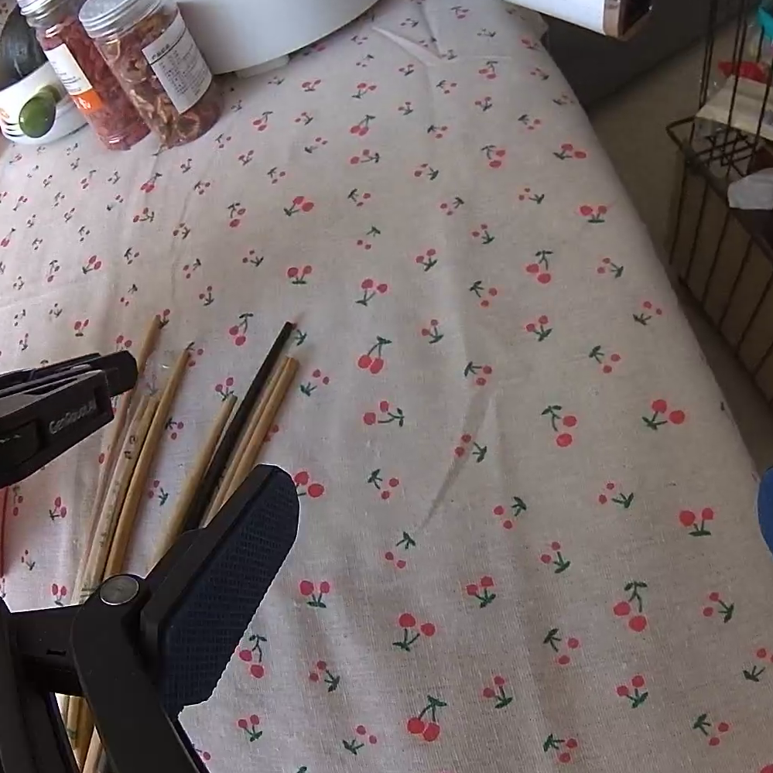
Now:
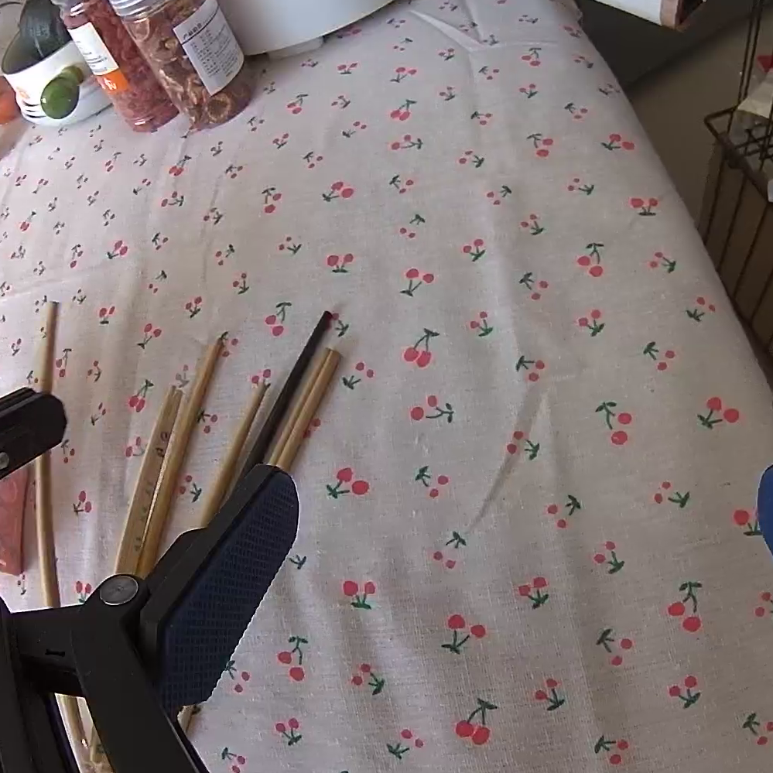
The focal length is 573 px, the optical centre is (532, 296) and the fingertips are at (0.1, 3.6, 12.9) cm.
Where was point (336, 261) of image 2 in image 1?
[295, 272]
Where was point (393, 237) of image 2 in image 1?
[350, 248]
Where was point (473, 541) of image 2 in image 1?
[422, 541]
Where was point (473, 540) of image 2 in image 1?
[422, 540]
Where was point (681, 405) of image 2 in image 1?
[626, 406]
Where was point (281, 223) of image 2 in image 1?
[245, 237]
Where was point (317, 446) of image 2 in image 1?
[275, 450]
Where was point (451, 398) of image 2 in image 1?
[402, 403]
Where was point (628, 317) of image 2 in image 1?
[575, 322]
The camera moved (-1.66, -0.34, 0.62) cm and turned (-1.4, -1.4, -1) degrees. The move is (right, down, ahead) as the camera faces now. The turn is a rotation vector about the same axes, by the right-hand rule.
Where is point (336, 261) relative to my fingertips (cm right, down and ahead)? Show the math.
Same point in image 1: (295, 272)
Lens distortion: too large to triangulate
Depth: about 27.0 cm
Right of the camera: about -9.6 cm
Down from the camera: about -1.8 cm
From the fingertips = (right, down, depth) - fingertips = (-9.6, -1.8, 27.0) - (0.1, 3.6, 12.9) = (-9.7, -5.4, 14.1) cm
Would the fingertips close on that exact spot? no
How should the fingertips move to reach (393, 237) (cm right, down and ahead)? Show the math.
Same point in image 1: (350, 248)
Lens distortion: too large to triangulate
Depth: about 27.5 cm
Right of the camera = (x - centre x) * depth / focal length = (393 - 532) * 27.5 / 573 = -6.7 cm
Down from the camera = (y - centre y) * depth / focal length = (237 - 296) * 27.5 / 573 = -2.8 cm
From the fingertips = (right, down, depth) - fingertips = (-6.7, -2.8, 27.5) - (0.1, 3.6, 12.9) = (-6.8, -6.4, 14.6) cm
Would the fingertips close on that exact spot? no
